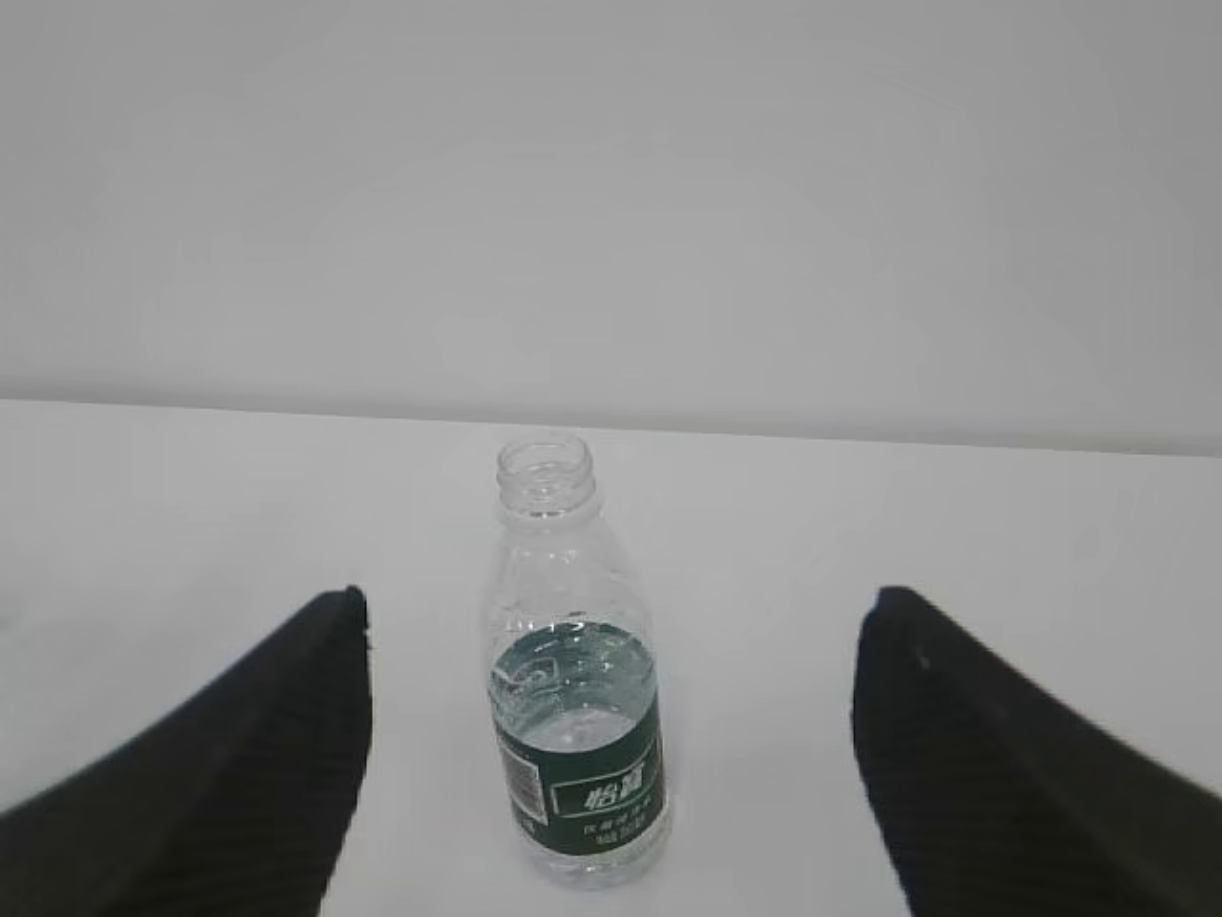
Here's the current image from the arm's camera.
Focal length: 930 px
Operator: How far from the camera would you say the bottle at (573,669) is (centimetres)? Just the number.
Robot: 29.8
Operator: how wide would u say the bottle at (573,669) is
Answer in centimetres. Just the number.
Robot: 5.5
